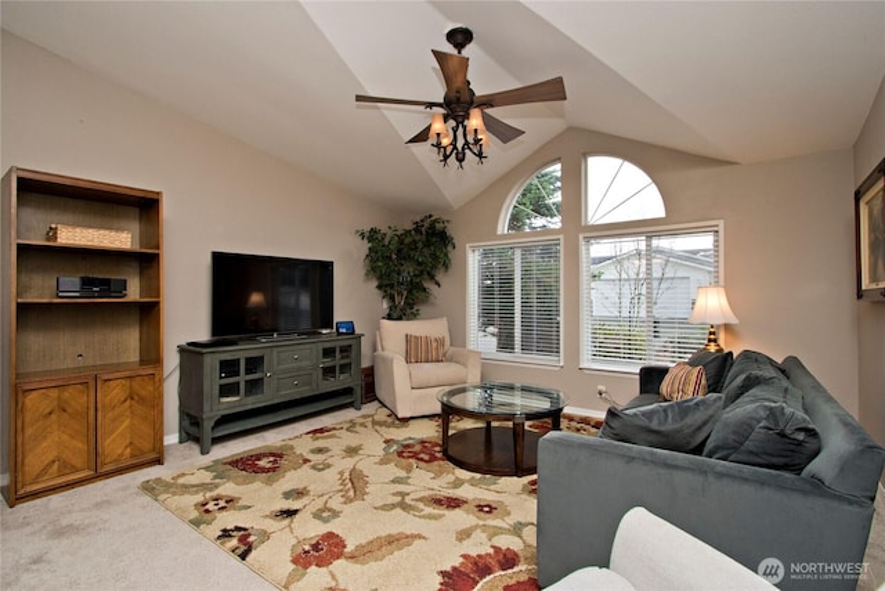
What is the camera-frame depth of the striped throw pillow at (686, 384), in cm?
293.0
